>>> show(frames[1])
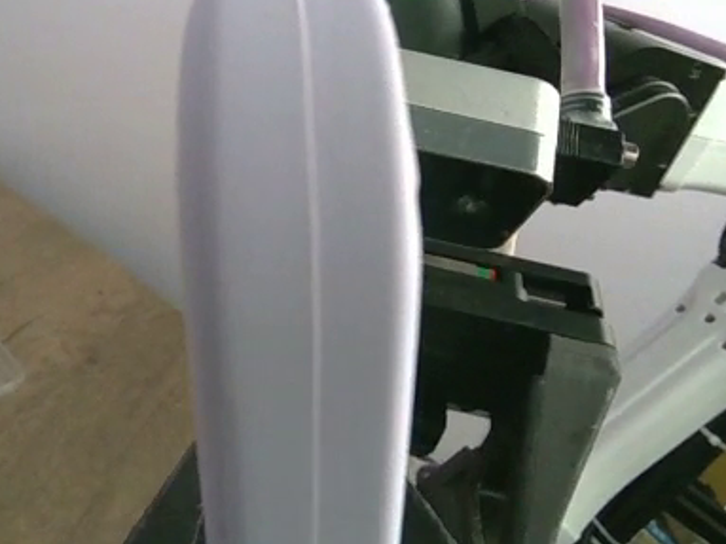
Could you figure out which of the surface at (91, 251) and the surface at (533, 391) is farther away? The surface at (91, 251) sits farther back.
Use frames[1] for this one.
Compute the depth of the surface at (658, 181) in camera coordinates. I'd say 29.2 centimetres.
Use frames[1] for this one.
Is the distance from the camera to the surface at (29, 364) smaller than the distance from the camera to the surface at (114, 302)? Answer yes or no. Yes.
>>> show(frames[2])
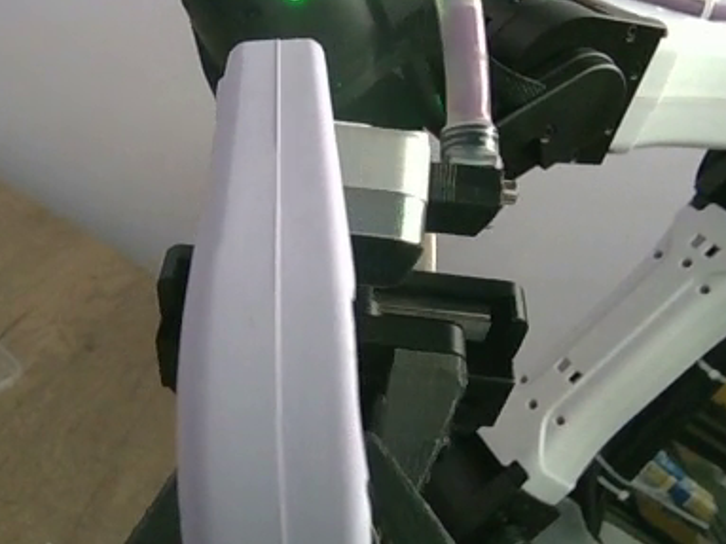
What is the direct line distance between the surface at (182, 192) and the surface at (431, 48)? It's about 55.0 centimetres.
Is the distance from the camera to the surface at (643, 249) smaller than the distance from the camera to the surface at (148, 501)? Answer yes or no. No.
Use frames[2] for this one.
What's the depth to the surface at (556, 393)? 46.6 centimetres, roughly.
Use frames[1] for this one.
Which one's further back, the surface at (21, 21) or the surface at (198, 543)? That would be the surface at (21, 21).
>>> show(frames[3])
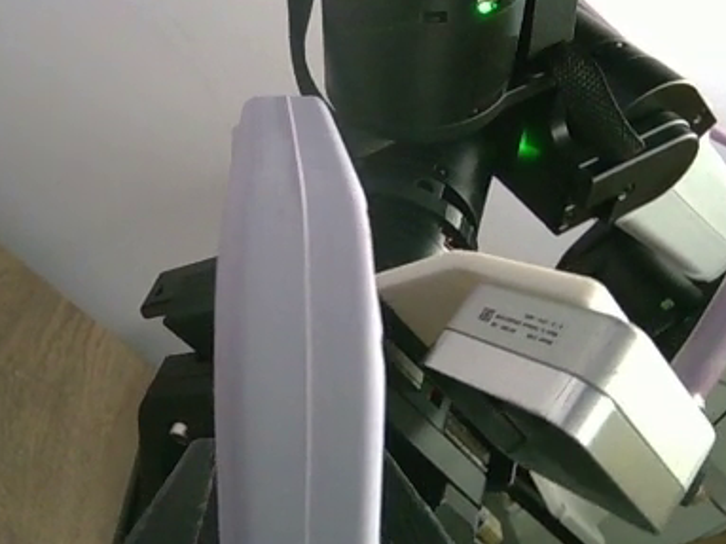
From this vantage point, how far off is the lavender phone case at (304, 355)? I'd say 6.0 centimetres.
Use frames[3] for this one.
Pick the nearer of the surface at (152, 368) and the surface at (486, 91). The surface at (486, 91) is closer to the camera.
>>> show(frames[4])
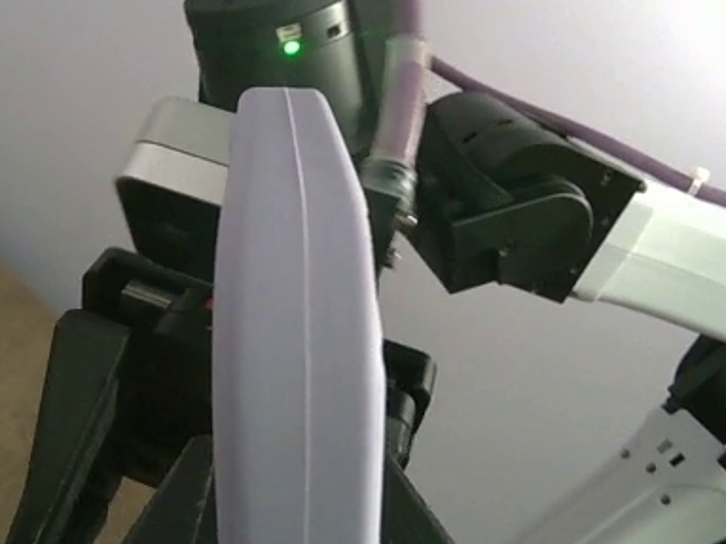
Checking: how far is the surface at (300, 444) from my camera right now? The depth is 5.9 centimetres.
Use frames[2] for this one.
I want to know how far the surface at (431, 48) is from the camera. About 25.0 centimetres from the camera.
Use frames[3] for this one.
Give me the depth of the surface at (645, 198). Close to 27.8 centimetres.
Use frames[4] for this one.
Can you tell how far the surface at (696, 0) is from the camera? That's 67.4 centimetres.
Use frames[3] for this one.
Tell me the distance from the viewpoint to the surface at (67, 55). 66.1 centimetres or so.
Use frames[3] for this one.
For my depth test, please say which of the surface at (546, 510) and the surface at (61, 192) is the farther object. The surface at (546, 510) is further.
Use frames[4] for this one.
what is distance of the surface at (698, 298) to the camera The depth is 34.2 centimetres.
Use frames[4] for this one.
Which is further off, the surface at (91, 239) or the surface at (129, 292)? That would be the surface at (91, 239).
